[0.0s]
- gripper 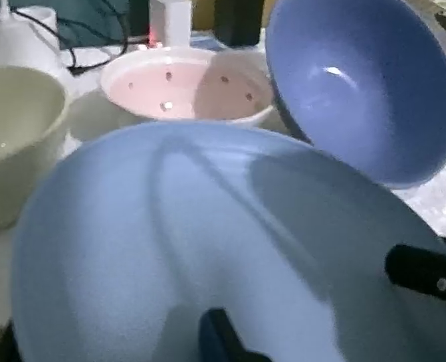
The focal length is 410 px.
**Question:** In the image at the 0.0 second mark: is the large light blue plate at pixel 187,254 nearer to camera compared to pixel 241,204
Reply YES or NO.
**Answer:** YES

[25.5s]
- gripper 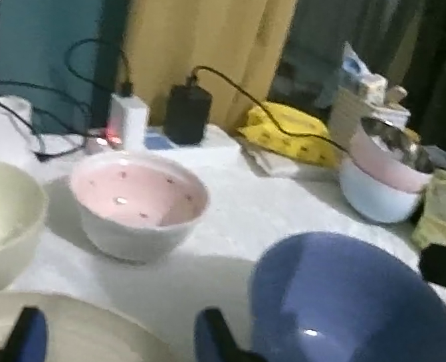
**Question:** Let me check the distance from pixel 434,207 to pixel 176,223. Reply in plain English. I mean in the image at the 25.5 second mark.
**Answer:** My estimate is 32.0 cm.

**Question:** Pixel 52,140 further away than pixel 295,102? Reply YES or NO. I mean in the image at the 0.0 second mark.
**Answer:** NO

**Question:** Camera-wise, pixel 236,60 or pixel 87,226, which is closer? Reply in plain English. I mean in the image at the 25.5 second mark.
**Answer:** I'd say pixel 87,226.

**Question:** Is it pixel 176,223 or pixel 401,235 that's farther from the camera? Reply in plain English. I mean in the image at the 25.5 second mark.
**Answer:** It's pixel 401,235.

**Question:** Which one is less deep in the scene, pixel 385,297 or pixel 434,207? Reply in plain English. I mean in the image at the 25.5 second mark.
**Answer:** Pixel 385,297 is in front.

